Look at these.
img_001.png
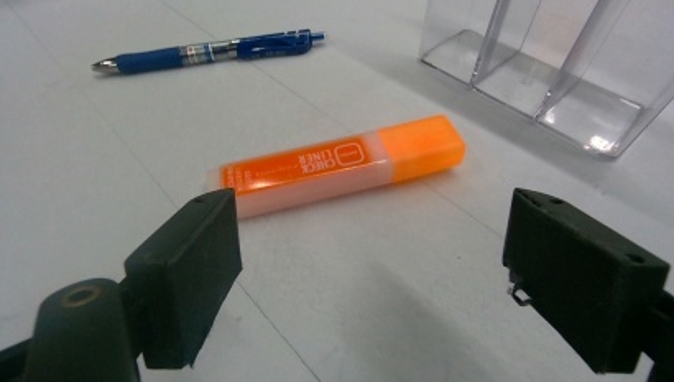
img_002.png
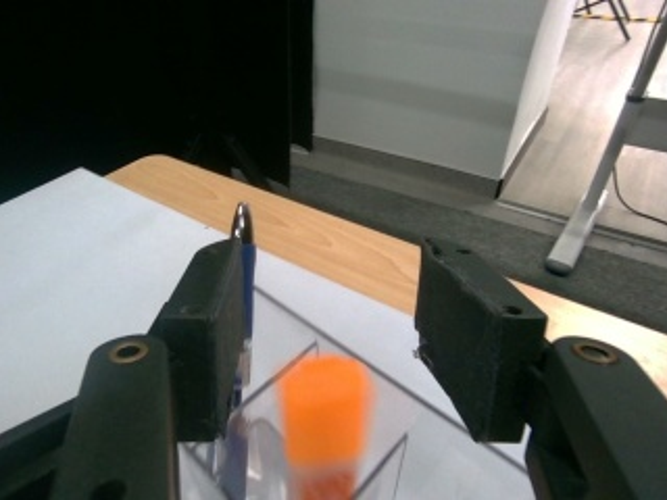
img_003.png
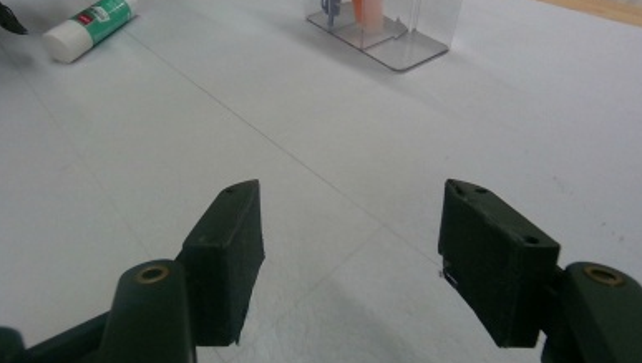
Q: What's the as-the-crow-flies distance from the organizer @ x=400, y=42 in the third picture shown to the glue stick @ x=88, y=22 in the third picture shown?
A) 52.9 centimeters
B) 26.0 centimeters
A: B) 26.0 centimeters
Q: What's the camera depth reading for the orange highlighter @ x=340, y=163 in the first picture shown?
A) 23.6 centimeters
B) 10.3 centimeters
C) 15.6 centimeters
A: C) 15.6 centimeters
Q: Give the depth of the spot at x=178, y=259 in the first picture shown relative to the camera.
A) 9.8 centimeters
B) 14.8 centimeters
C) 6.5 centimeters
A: C) 6.5 centimeters
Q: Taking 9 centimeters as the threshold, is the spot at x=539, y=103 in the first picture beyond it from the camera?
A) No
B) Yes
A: B) Yes
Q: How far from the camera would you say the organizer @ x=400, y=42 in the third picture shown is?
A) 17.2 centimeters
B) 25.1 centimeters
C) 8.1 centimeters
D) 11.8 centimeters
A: B) 25.1 centimeters
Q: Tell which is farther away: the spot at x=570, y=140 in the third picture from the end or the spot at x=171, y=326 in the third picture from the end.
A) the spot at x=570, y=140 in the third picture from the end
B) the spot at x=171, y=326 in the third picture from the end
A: A) the spot at x=570, y=140 in the third picture from the end
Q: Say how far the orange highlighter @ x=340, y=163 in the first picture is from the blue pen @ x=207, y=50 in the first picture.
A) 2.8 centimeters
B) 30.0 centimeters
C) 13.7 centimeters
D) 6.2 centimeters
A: C) 13.7 centimeters
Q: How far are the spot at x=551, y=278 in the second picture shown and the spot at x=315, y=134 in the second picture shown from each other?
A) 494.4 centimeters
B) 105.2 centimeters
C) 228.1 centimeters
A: B) 105.2 centimeters
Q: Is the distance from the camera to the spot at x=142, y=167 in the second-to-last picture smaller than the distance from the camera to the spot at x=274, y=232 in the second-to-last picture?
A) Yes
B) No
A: B) No
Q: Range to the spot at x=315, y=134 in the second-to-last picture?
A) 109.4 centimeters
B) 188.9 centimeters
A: B) 188.9 centimeters
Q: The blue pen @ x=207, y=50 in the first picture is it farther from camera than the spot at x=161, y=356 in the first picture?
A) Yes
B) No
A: A) Yes
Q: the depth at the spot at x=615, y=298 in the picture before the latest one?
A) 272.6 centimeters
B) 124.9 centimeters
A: B) 124.9 centimeters
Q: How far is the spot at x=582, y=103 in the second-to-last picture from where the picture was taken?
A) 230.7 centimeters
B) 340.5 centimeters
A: A) 230.7 centimeters
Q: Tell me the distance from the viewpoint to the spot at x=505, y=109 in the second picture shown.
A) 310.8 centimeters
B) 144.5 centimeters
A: B) 144.5 centimeters
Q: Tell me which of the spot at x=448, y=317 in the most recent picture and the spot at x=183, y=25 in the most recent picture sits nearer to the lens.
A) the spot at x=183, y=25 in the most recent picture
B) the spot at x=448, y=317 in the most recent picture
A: B) the spot at x=448, y=317 in the most recent picture
